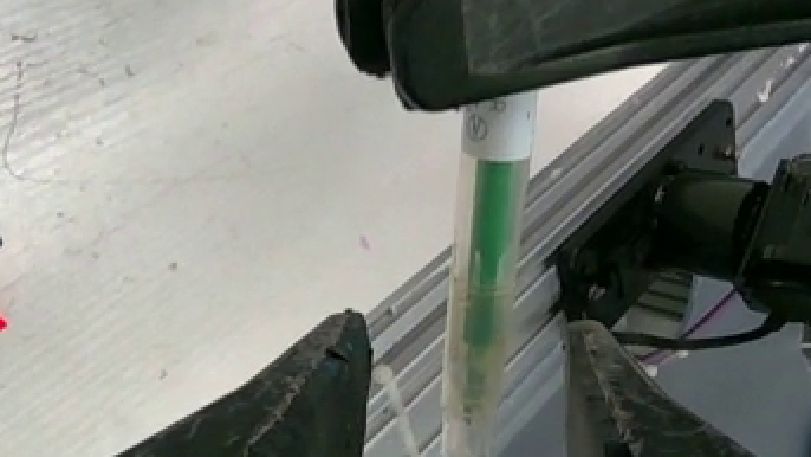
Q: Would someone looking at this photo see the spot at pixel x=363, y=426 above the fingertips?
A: no
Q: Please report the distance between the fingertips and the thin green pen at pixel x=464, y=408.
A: 1.2cm
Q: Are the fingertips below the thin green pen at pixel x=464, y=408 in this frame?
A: no
